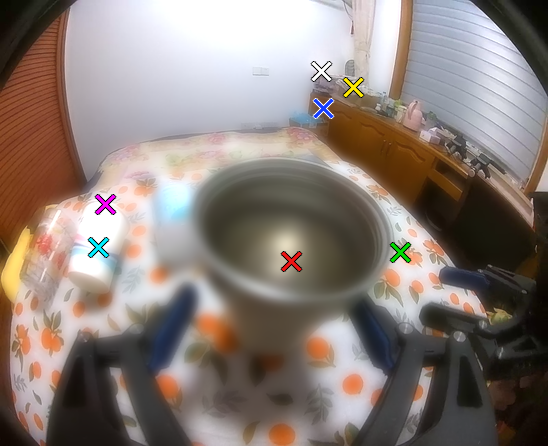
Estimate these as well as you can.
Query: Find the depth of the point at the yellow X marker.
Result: ~1.42 metres
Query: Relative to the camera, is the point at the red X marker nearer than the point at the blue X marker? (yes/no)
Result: yes
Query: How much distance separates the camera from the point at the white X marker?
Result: ~1.81 metres
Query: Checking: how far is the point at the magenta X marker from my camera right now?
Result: ~0.18 metres
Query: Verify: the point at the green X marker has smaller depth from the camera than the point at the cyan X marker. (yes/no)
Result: no
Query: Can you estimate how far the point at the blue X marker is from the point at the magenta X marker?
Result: ~2.17 metres
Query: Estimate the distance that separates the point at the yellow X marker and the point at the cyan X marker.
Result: ~1.97 metres
